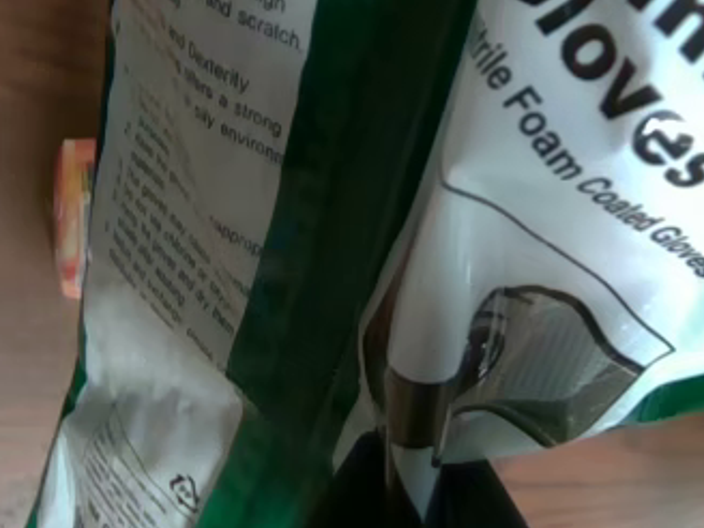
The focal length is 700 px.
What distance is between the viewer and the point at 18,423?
0.373 metres

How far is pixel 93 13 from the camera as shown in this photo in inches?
15.03

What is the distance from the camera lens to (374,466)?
0.267ft

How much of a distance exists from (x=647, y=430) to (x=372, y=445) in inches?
21.77

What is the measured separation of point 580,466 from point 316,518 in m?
0.519

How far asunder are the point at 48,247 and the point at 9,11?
0.123m

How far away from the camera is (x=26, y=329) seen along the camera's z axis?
37.3cm

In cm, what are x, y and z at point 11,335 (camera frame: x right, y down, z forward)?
(-17.2, 3.6, 37.0)

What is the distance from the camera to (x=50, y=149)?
14.77 inches

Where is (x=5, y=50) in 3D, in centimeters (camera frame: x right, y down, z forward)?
(-17.7, -11.0, 36.5)

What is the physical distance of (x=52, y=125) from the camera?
1.231ft

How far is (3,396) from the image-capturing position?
1.211 feet

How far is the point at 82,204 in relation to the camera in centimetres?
33.1

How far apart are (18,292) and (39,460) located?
87 millimetres

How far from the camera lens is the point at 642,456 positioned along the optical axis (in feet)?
1.864

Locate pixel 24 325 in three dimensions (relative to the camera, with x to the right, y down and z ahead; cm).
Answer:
(-16.7, 3.1, 37.2)
